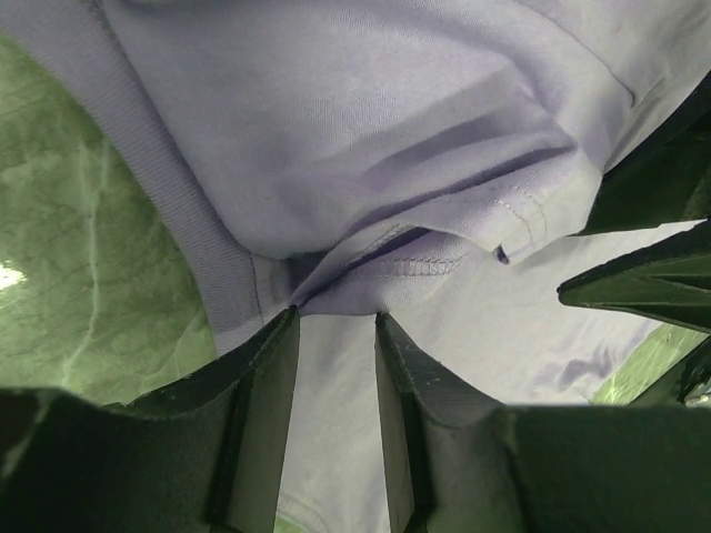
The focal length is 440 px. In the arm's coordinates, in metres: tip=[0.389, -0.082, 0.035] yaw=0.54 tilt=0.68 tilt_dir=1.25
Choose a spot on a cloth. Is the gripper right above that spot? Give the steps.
Cloth: at (353, 160)
Going straight down, the gripper lands at: (332, 316)
Gap right in the image ~ 0.015 m
Gap up in the image ~ 0.050 m
Image right, in the arm's axes = (cos(yaw), sin(yaw)) = (cos(0.54), sin(0.54)) = (0.858, 0.514)
Image up, in the arm's axes = (-sin(yaw), cos(yaw)) = (-0.514, 0.858)
Move = gap right * image right + gap up * image up = 0.015 * (0.858, 0.514) + 0.050 * (-0.514, 0.858) = (-0.013, 0.051) m
New position = tip + move = (0.389, -0.082) + (-0.013, 0.051) = (0.376, -0.031) m
Length of the move = sqrt((-0.013)**2 + 0.051**2) = 0.053 m
Lined up (within 0.02 m)? 0.053 >= 0.02, so no
